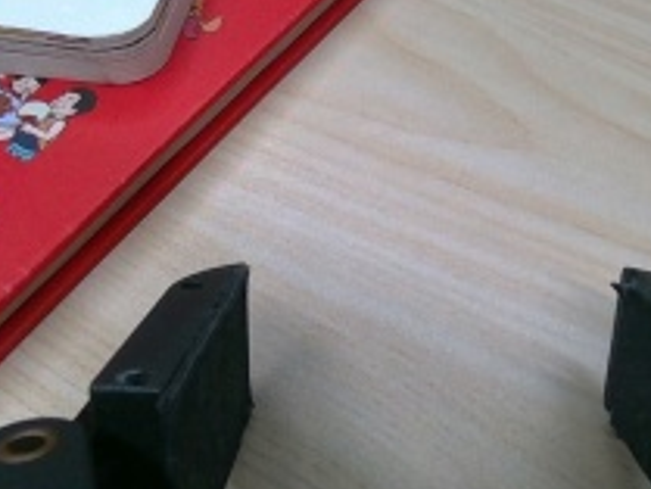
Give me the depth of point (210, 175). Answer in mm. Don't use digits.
One hundred thirty-two millimetres
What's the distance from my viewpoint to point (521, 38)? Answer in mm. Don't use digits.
One hundred fifty millimetres
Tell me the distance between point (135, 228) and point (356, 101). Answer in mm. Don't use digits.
Fifty-one millimetres
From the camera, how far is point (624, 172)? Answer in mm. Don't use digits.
One hundred twenty-eight millimetres
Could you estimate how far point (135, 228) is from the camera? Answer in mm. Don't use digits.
One hundred twenty-six millimetres
